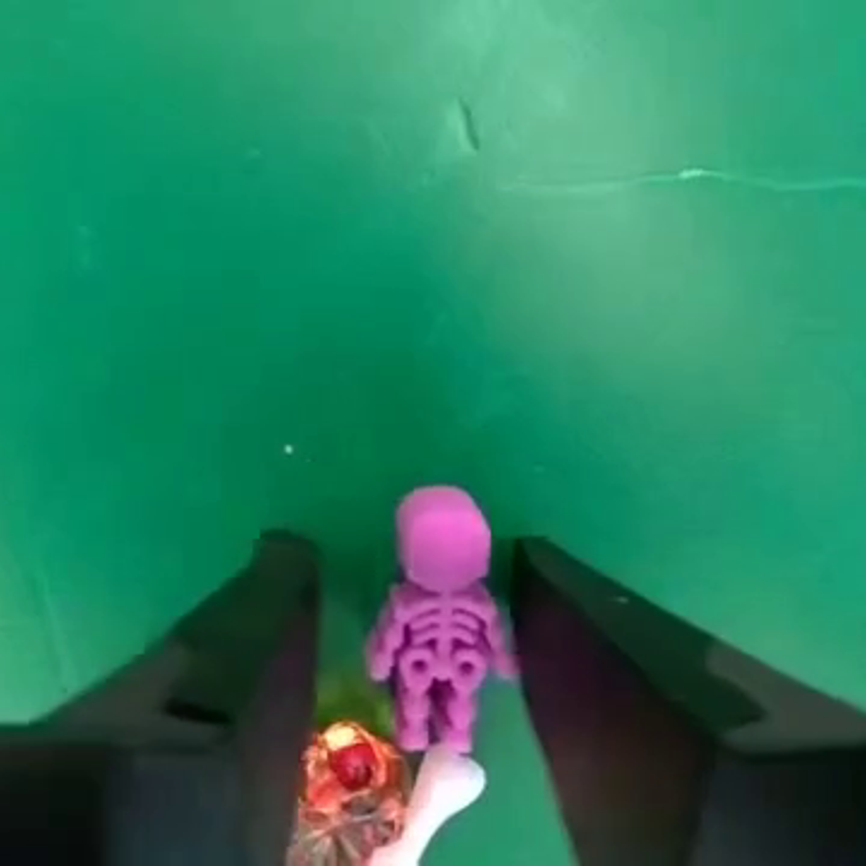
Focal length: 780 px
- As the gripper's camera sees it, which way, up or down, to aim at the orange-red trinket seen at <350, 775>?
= down
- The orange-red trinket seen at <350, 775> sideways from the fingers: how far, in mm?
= left: 10
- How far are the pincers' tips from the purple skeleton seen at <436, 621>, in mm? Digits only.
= 16
